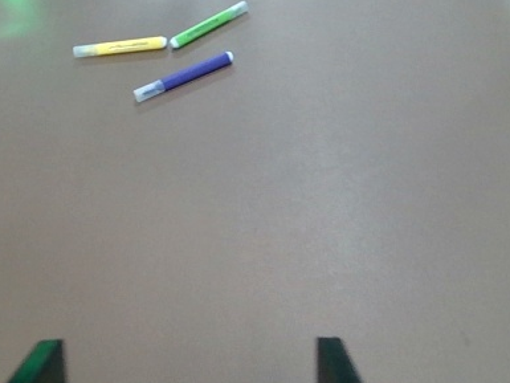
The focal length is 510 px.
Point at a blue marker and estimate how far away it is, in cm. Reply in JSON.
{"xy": [187, 74], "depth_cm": 63.2}
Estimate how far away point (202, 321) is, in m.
0.391
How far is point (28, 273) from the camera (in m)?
0.449
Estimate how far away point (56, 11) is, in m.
0.857
